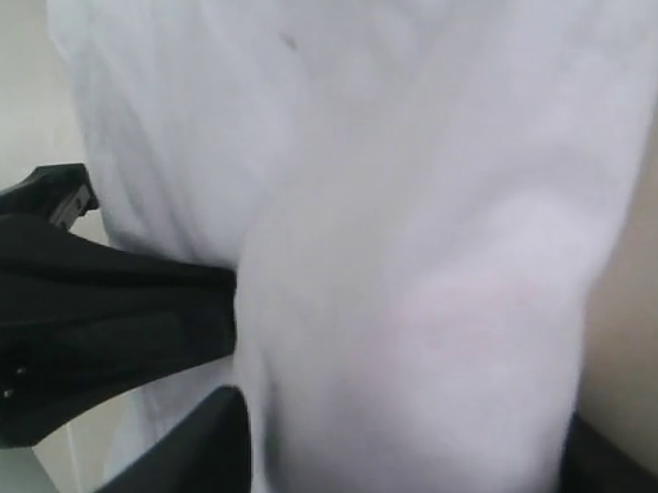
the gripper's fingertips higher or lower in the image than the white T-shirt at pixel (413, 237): lower
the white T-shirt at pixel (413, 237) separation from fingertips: 42 mm
